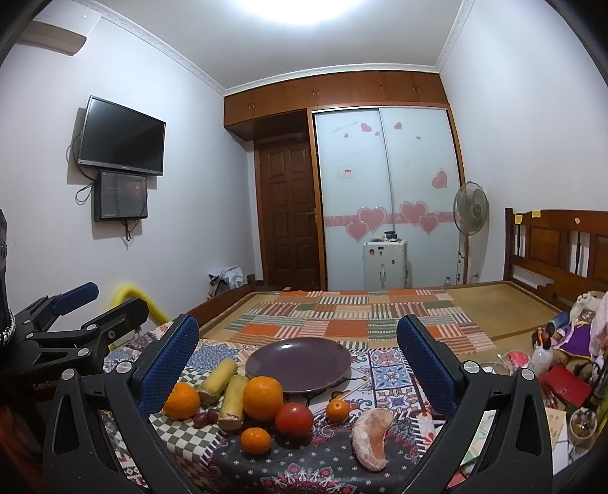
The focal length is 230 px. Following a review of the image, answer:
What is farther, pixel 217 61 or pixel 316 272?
pixel 316 272

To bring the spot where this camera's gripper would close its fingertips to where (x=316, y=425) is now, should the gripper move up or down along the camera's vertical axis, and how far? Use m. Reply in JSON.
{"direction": "down", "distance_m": 0.198}

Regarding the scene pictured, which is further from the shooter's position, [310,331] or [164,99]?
[164,99]

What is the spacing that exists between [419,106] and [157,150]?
8.063 feet

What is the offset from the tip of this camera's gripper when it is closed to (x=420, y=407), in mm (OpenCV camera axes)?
(179, 189, 121)

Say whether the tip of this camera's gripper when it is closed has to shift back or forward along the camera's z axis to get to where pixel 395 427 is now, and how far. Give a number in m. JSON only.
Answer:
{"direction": "forward", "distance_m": 0.098}

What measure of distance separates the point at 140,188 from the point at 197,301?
1.101m

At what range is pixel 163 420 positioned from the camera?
242 millimetres

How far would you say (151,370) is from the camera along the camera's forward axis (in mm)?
68

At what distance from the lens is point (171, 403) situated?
247mm

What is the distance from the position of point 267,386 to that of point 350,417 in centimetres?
12.9

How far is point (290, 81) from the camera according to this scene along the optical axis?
214.2 centimetres

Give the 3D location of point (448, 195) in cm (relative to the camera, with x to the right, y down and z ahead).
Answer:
(150.6, -55.4, 192.5)

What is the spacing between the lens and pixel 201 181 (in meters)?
2.060

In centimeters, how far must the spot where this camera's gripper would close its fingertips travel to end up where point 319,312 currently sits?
109.1

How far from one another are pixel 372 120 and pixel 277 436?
8.289 ft

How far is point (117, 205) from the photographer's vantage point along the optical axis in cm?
107.6

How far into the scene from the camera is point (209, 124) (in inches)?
83.49

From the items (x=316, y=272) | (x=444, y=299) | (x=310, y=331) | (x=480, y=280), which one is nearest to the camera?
(x=310, y=331)

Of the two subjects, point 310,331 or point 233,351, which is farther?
point 310,331

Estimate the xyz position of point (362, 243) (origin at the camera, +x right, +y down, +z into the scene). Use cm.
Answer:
(64.5, -8.4, 223.9)

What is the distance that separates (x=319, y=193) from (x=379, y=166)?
0.671 metres

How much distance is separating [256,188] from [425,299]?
8.333 ft

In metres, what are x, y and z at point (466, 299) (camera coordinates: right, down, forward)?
(0.955, 0.269, 1.054)

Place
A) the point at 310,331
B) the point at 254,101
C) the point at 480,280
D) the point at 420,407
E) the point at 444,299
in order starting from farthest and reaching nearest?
the point at 254,101 > the point at 480,280 > the point at 444,299 > the point at 310,331 > the point at 420,407

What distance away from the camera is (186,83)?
1.646 metres

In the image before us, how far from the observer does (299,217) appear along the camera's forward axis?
2.970m
